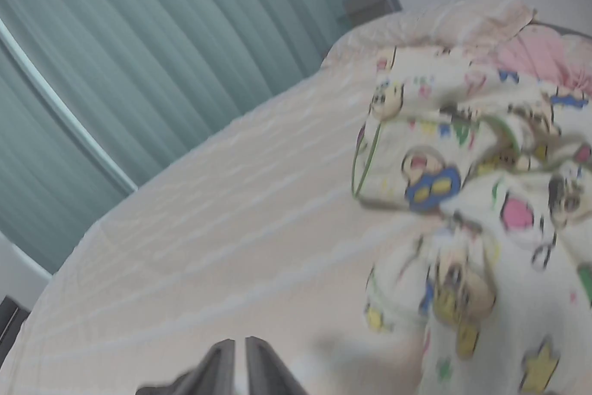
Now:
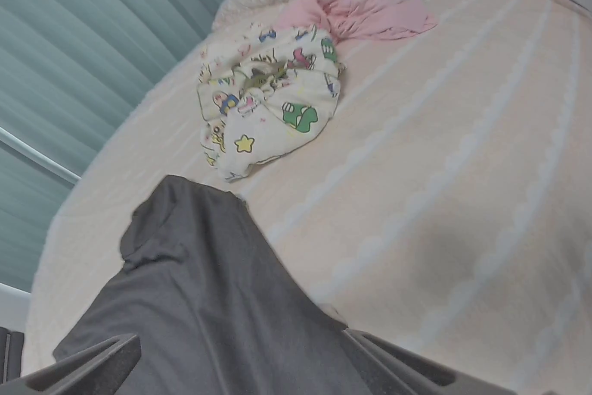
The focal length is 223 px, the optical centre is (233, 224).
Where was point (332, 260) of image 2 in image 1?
out of view
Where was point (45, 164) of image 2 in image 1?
[105, 164]
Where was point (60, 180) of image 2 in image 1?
[116, 185]
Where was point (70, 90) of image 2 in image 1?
[152, 96]
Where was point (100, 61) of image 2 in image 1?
[190, 73]
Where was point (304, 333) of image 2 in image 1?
out of view
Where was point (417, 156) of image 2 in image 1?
out of view
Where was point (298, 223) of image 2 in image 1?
out of view
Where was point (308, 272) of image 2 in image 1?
out of view
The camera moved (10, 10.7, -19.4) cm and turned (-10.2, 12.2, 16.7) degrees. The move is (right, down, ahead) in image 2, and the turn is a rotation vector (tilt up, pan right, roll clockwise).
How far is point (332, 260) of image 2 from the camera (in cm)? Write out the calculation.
Match in image 1: out of view, so can't triangulate
Depth ≈ 18.3 cm
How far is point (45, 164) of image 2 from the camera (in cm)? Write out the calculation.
Match in image 1: (105, 164)
Lens distortion: too large to triangulate
Depth ≈ 122.3 cm
